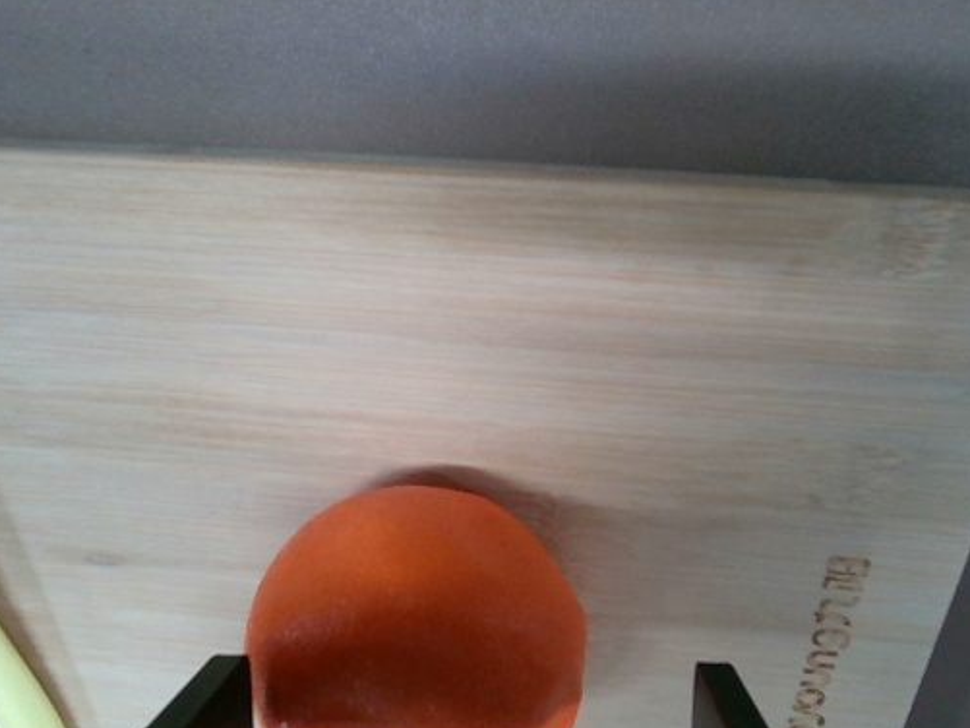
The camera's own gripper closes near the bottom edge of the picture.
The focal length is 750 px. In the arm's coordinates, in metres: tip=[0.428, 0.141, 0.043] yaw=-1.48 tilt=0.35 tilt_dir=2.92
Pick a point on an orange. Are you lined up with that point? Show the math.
Orange: pixel (419, 628)
Going straight down, the gripper lands at: (474, 702)
Error right in the picture ~ -0.007 m
Error up in the picture ~ 0.030 m
Picture right, in the arm's axes = (cos(yaw), sin(yaw)) = (cos(-1.48), sin(-1.48)) = (0.091, -0.996)
Picture up, in the arm's axes = (-sin(yaw), cos(yaw)) = (0.996, 0.091)
Move = error right * picture right + error up * picture up = -0.007 * (0.091, -0.996) + 0.030 * (0.996, 0.091) = (0.029, 0.010) m
Goal = tip + move = (0.428, 0.141) + (0.029, 0.010) = (0.457, 0.151) m
Distance to move = sqrt(0.029**2 + 0.010**2) = 0.031 m
Lined up (within 0.02 m)? 0.031 >= 0.02, so no
